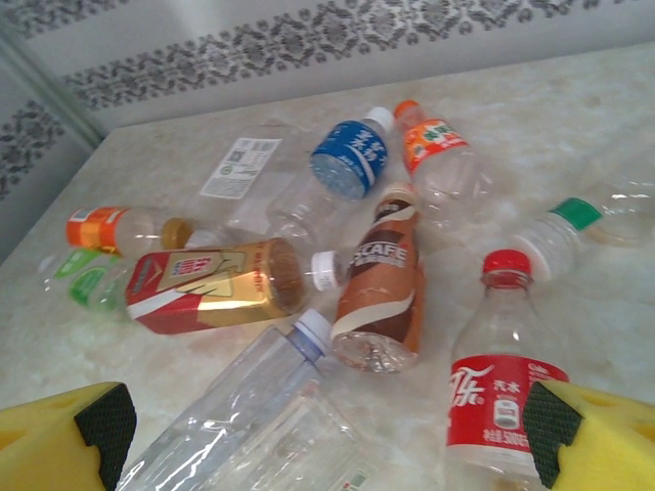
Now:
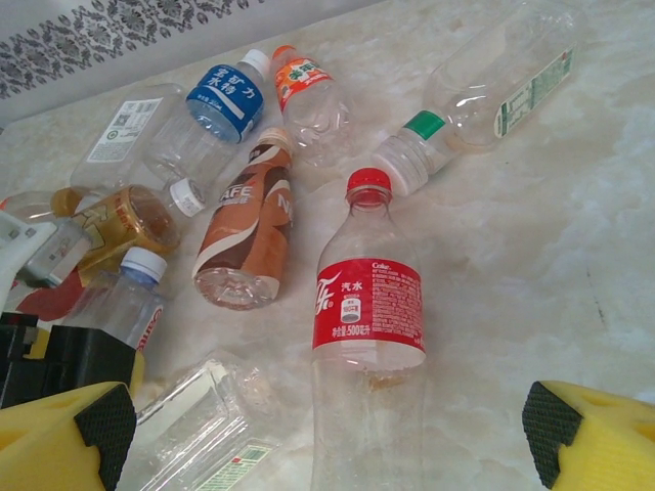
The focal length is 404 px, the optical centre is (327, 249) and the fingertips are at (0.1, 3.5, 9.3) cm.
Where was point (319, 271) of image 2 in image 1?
[459, 356]
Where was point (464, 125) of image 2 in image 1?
[615, 218]
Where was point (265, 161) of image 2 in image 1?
[405, 220]
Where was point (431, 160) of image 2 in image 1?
[577, 249]
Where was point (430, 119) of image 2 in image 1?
[584, 208]
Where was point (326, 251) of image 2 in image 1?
[466, 334]
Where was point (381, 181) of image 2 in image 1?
[524, 266]
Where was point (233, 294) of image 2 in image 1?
[362, 354]
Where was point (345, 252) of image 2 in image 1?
[492, 342]
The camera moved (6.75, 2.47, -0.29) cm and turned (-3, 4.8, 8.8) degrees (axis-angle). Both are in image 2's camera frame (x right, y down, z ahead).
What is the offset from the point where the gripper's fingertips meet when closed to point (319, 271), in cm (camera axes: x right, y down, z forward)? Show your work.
In image 1: (459, 356)
Lens distortion: small
Corrected for the turn = (459, 356) rotated by (3, -4.8, -8.8) degrees = (434, 313)
Parallax in x = 434 - 319 = 115 px
Pixels from centre = 434 - 327 = 107 px
Depth = (focal length · move right - pixels from centre · move ahead) / parallax = (404 · 6.75 - 107 · (-0.29)) / 115 = (2727 - (-31.03)) / 115 = 2758.03 / 115 = 24.0 cm
Right of the camera = (x - centre x) · depth / focal length = (319 - 327) · 24.0 / 404 = -0.5 cm
Down from the camera = (y - centre y) · depth / focal length = (271 - 249) · 24.0 / 404 = 1.3 cm
Offset = (right, down, depth) - fingertips = (-0.5, 1.3, 24.0) - (0.1, 3.5, 9.3) = (-0.6, -2.2, 14.7) cm
If I closed now, would that point be between the fingertips? no
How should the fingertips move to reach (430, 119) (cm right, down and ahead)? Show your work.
In image 1: (584, 208)
Lens distortion: small
Corrected for the turn = (584, 208) rotated by (3, -4.8, -8.8) degrees = (531, 154)
Parallax in x = 531 - 430 = 101 px
Pixels from centre = 531 - 327 = 204 px
Depth = (focal length · move right - pixels from centre · move ahead) / parallax = (404 · 6.75 - 204 · (-0.29)) / 101 = (2727 - (-59.16)) / 101 = 2786.16 / 101 = 27.6 cm
Right of the camera = (x - centre x) · depth / focal length = (430 - 327) · 27.6 / 404 = 7.0 cm
Down from the camera = (y - centre y) · depth / focal length = (119 - 249) · 27.6 / 404 = -8.9 cm
Offset = (right, down, depth) - fingertips = (7.0, -8.9, 27.6) - (0.1, 3.5, 9.3) = (6.9, -12.4, 18.3) cm
If I closed now, would that point be between the fingertips? no
